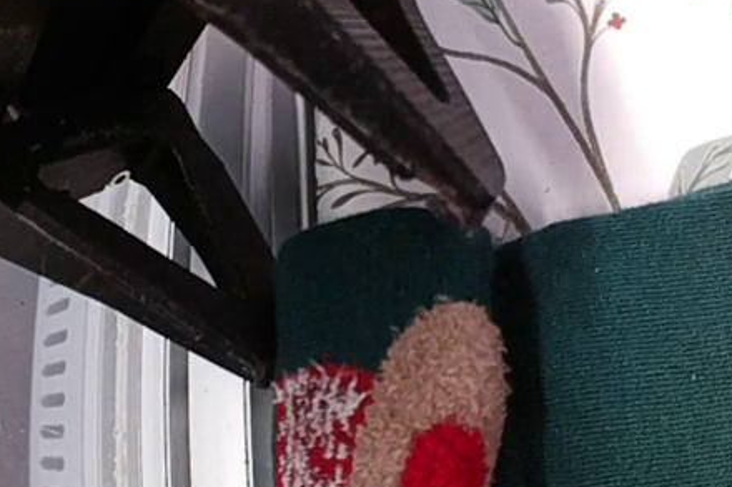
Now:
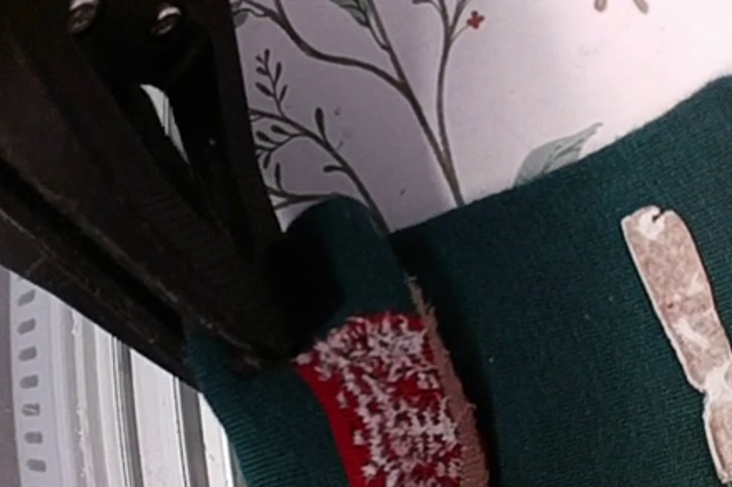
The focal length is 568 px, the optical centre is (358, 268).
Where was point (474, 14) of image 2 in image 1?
[615, 15]
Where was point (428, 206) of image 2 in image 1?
[577, 206]
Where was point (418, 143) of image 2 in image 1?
[563, 141]
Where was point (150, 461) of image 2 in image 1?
out of view
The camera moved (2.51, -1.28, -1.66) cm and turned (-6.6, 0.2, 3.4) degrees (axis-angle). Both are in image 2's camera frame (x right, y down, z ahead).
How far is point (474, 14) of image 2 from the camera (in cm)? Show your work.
In image 1: (615, 15)
Lens distortion: too large to triangulate
Depth by eye ≈ 11.3 cm
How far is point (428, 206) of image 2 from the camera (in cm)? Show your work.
In image 1: (577, 206)
Lens distortion: too large to triangulate
Depth by eye ≈ 11.4 cm
